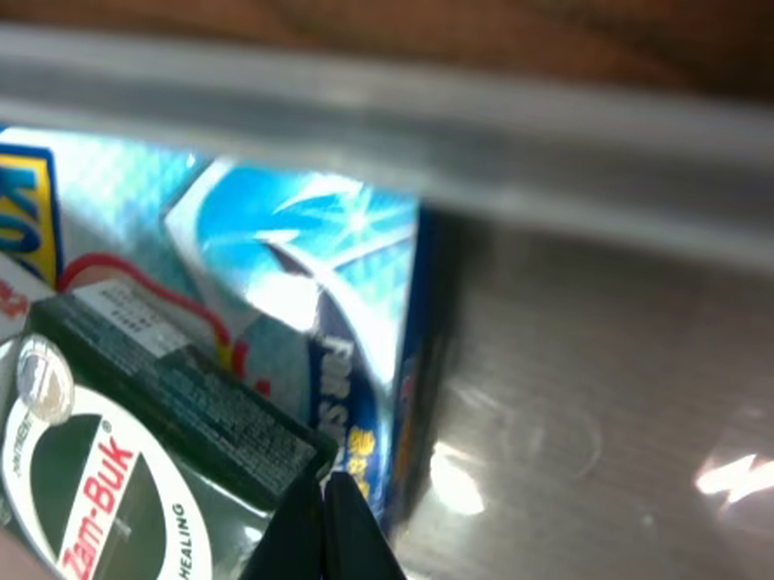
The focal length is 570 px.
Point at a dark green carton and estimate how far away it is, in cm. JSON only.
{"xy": [149, 460], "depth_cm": 10.6}
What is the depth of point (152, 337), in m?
0.119
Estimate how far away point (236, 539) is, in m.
0.101
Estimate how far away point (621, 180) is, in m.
0.109
